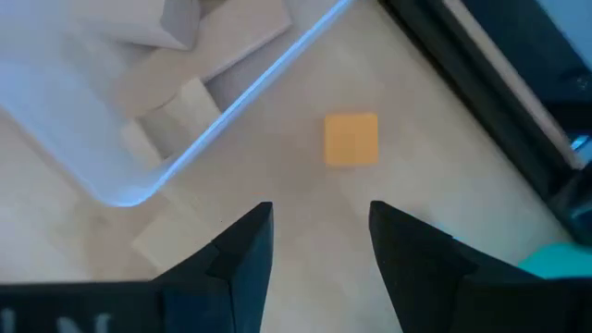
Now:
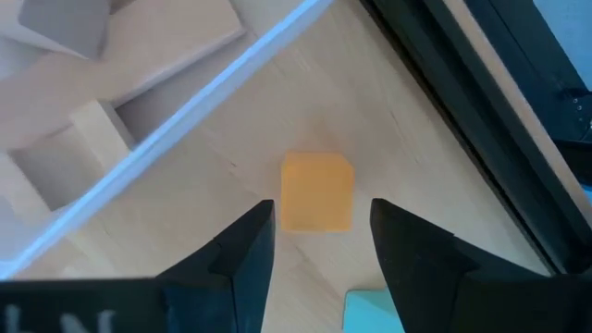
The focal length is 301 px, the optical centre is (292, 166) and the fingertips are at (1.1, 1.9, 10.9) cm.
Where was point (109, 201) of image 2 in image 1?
[198, 157]
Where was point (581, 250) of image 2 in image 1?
[559, 175]
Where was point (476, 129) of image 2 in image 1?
[474, 91]
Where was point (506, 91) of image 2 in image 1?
[500, 68]
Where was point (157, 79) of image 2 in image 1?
[232, 62]
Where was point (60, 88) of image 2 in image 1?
[166, 72]
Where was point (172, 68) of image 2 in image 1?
[243, 54]
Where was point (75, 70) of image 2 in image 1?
[176, 59]
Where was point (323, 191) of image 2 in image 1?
[358, 135]
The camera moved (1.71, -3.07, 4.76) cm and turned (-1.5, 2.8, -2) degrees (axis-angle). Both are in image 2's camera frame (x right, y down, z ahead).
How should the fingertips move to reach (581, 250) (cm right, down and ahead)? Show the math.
Match in image 1: (559, 175)
Lens distortion: small
Corrected for the turn = (559, 175) rotated by (1.5, -2.8, 2) degrees = (533, 176)
Parallax in y = 176 − 250 = -74 px
Pixels from centre = 176 − 166 = 10 px
Depth = (focal length × move down − pixels from centre × move ahead) ÷ parallax = (301 × (-3.07) − 10 × 4.76) ÷ (-74) = (-924.07 − 47.6) ÷ (-74) = -971.67 ÷ (-74) = 13.1 cm
Right of the camera = (x − centre x) × depth ÷ focal length = (581 − 292) × 13.1 ÷ 301 = 12.6 cm
Down from the camera = (y − centre y) × depth ÷ focal length = (250 − 166) × 13.1 ÷ 301 = 3.7 cm
From the fingertips = (right, down, depth) − fingertips = (12.6, 3.7, 13.1) − (1.1, 1.9, 10.9) = (11.5, 1.8, 2.2) cm
Is that point where the fingertips would close? no
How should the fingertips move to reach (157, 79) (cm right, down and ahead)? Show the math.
Match in image 1: (232, 62)
Lens distortion: small
Corrected for the turn = (232, 62) rotated by (1.5, -2.8, 2) degrees = (220, 50)
Parallax in x = 220 − 157 = 63 px
Pixels from centre = 220 − 292 = -72 px
Depth = (focal length × move right − pixels from centre × move ahead) ÷ parallax = (301 × 1.71 − (-72) × 4.76) ÷ 63 = (514.71 − (-342.72)) ÷ 63 = 857.43 ÷ 63 = 13.6 cm
Right of the camera = (x − centre x) × depth ÷ focal length = (157 − 292) × 13.6 ÷ 301 = -6.1 cm
Down from the camera = (y − centre y) × depth ÷ focal length = (79 − 166) × 13.6 ÷ 301 = -3.9 cm
From the fingertips = (right, down, depth) − fingertips = (-6.1, -3.9, 13.6) − (1.1, 1.9, 10.9) = (-7.2, -5.8, 2.7) cm
Is that point where the fingertips would close? no
